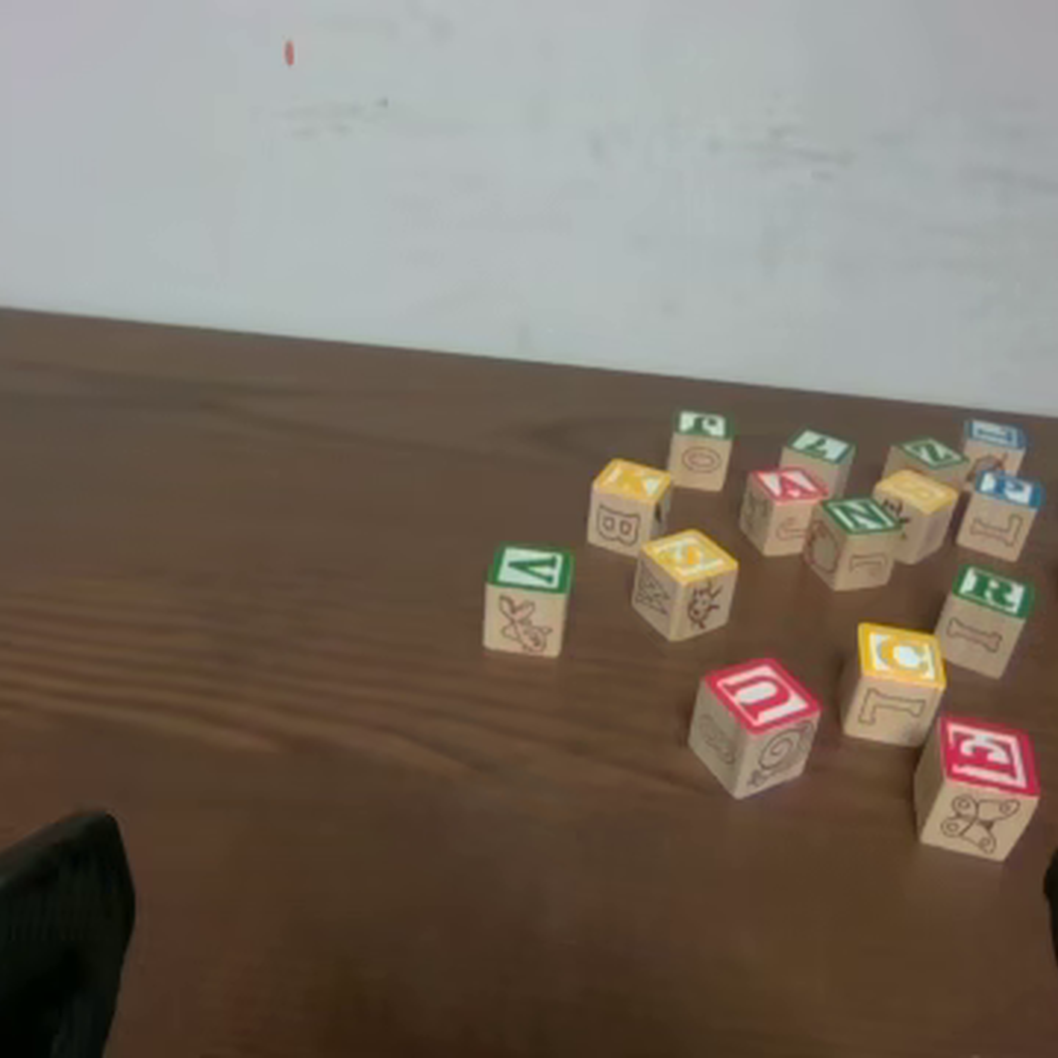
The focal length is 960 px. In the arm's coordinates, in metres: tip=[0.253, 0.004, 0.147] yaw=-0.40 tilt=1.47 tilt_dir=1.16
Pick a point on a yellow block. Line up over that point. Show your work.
Yellow block: at (900, 656)
Where the gripper would land: below the image
Error right in the image ≈ 0.127 m
Error up in the image ≈ 0.201 m
Image right, in the arm's axes = (cos(yaw), sin(yaw)) = (cos(-0.40), sin(-0.40)) = (0.921, -0.389)
Image up, in the arm's axes = (-sin(yaw), cos(yaw)) = (0.389, 0.921)
Move = error right · image right + error up · image up = 0.127 · (0.921, -0.389) + 0.201 · (0.389, 0.921) = (0.195, 0.136) m
New position = tip + move = (0.253, 0.004) + (0.195, 0.136) = (0.448, 0.140) m
Length of the move = √(0.195² + 0.136²) = 0.238 m
Lined up before moving (within 0.02 m)? 0.238 ≥ 0.02, so no
